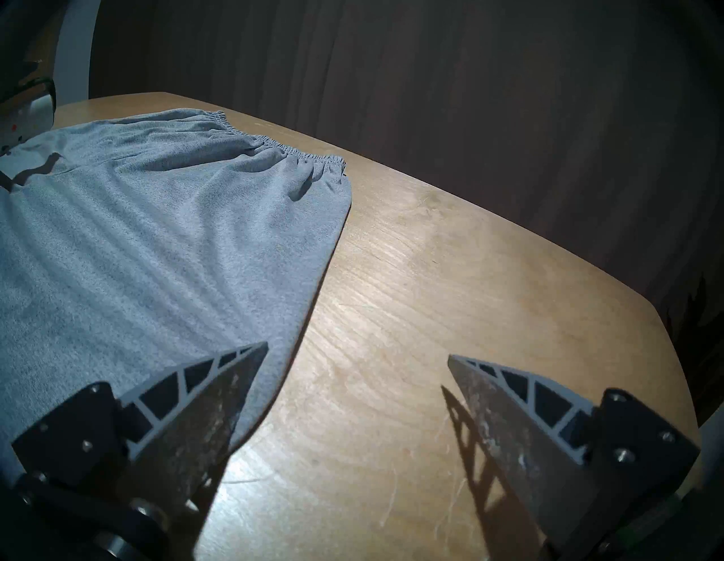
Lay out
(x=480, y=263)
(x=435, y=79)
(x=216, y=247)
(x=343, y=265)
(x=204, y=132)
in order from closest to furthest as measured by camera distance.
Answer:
(x=216, y=247) → (x=343, y=265) → (x=480, y=263) → (x=204, y=132) → (x=435, y=79)

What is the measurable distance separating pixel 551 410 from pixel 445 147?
106.0 centimetres

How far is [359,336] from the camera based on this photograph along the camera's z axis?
0.465ft

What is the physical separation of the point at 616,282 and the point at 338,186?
0.38m

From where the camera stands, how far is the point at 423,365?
0.14 meters

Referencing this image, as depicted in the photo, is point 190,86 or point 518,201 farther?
point 190,86

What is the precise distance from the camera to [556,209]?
83.4cm

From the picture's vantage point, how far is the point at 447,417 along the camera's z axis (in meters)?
0.12

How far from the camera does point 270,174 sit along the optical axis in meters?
0.27

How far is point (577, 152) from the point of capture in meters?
0.73

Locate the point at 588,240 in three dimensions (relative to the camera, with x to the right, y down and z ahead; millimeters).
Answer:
(755, -127, 804)

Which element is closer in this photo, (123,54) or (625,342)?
(625,342)

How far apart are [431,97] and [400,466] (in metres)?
1.10

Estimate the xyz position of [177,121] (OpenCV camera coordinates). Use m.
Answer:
(-0.266, -0.233, 0.359)

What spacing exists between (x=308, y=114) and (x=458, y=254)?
3.884 feet

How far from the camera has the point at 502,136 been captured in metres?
0.84

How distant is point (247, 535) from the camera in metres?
0.07

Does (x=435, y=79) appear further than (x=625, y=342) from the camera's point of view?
Yes

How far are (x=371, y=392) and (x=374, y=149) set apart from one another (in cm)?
113.5

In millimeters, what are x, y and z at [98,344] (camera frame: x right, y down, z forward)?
(-107, 27, 96)

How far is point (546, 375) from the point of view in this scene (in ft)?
0.50

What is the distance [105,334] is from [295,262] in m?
0.10

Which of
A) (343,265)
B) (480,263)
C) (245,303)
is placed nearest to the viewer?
(245,303)
